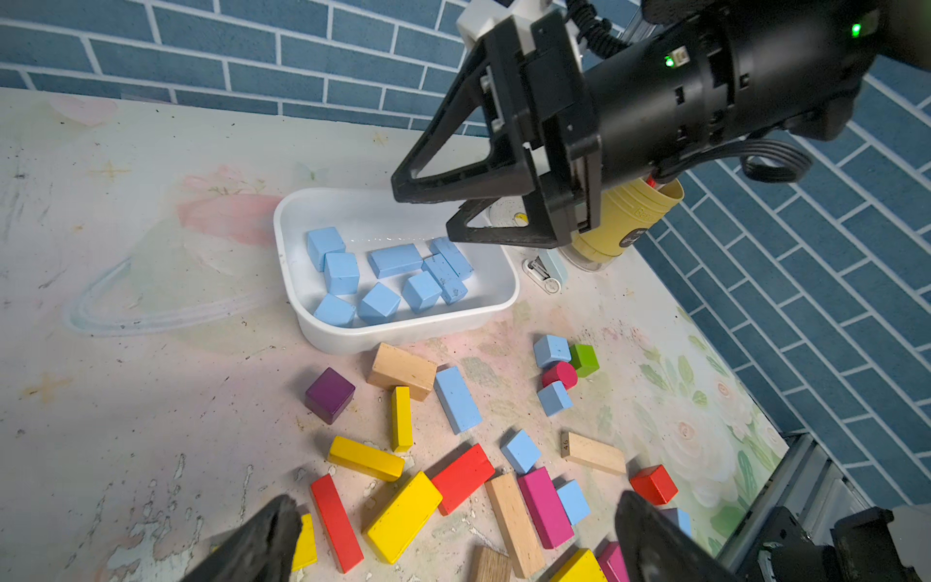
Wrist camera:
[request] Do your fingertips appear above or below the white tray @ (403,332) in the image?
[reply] below
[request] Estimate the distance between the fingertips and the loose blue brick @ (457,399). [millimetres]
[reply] roughly 234 millimeters
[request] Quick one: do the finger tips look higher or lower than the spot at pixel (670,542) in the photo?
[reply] higher
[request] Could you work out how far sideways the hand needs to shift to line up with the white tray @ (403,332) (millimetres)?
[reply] left: 50 millimeters
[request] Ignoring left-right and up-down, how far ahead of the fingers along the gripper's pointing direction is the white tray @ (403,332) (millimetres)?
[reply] roughly 207 millimeters
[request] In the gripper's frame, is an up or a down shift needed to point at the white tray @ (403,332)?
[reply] down
